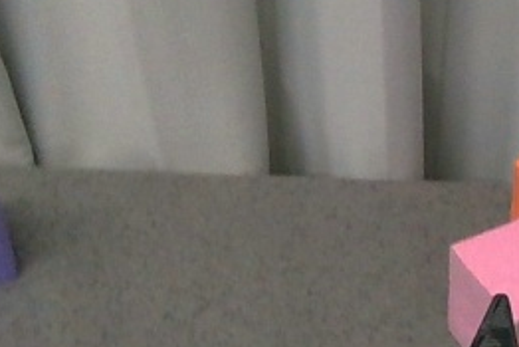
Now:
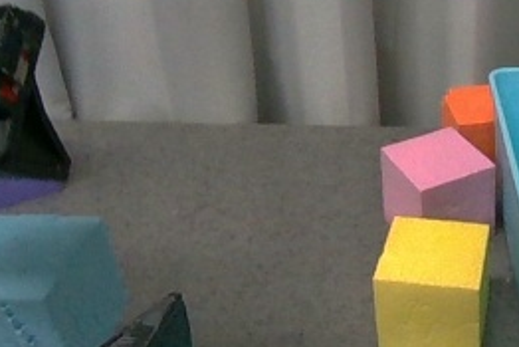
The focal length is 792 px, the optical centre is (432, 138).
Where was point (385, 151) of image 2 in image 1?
[455, 249]
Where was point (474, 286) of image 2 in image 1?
out of view
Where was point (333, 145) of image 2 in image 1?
[370, 210]
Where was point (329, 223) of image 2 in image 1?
[375, 334]
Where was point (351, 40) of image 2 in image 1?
[394, 76]
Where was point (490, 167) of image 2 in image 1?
out of view
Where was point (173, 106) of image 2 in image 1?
[163, 153]
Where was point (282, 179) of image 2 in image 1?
[307, 262]
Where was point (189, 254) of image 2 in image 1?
out of view
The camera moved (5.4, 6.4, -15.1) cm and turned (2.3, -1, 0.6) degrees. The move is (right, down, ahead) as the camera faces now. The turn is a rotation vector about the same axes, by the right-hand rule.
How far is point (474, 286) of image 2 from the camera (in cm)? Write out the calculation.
In image 1: out of view, so can't triangulate
Depth by eye ~ 42.1 cm
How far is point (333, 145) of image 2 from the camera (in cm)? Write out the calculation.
In image 1: (370, 210)
Lens distortion: small
Corrected for the turn = (370, 210) rotated by (-2.3, 1, -0.6) degrees = (385, 243)
Shift in y = 243 - 145 = 98 px
Pixels from centre = 243 - 138 = 105 px
Depth = (focal length * move down - pixels from centre * move ahead) / shift = (792 * 6.4 - 105 * (-15.1)) / 98 = (5068.8 - (-1585.5)) / 98 = 6654.3 / 98 = 67.9 cm
